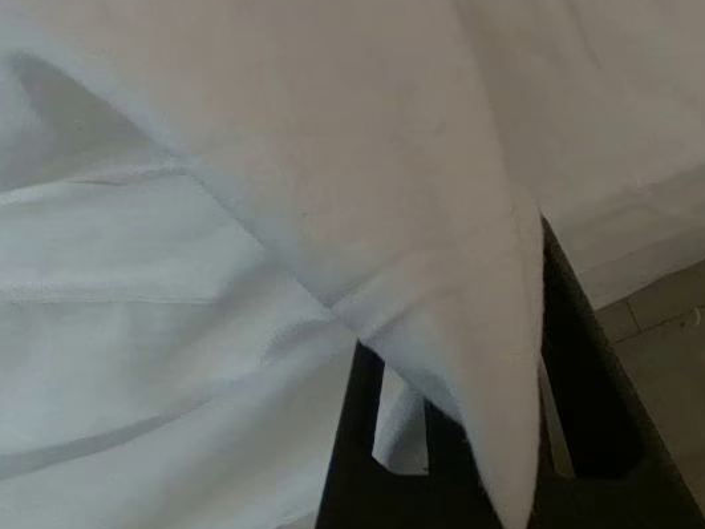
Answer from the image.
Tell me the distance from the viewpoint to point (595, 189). Point (595, 189) sits about 35.3 cm away.
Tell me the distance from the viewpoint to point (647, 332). Point (647, 332) sits about 91.4 cm away.
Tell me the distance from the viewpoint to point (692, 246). Point (692, 246) sits about 40.8 cm away.
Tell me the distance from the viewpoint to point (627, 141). Point (627, 141) sits about 34.3 cm away.
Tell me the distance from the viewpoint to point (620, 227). Point (620, 227) sits about 37.1 cm away.
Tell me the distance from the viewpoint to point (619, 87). Point (619, 87) sits about 33.7 cm away.
